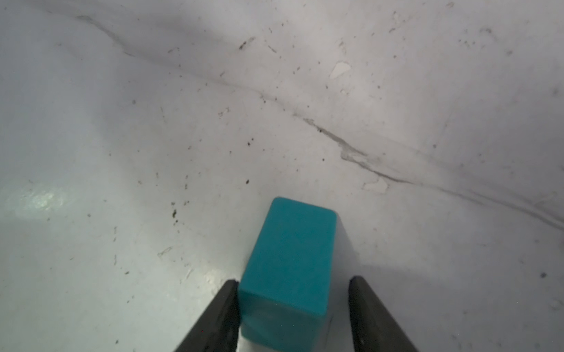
(1) Find the distance between pixel (92, 52) and the camera. (Unit: meters) Just the number.
Solution: 0.136
(2) depth of pixel (137, 214)
(Unit: meters) Just the number.
Solution: 0.121
(3) Work out how far pixel (65, 230) is from the camera's viewpoint. (Unit: meters) Just the number.
Solution: 0.126
(4) Tell me the distance from the viewpoint to pixel (170, 329). (Unit: meters) Just the number.
Solution: 0.112
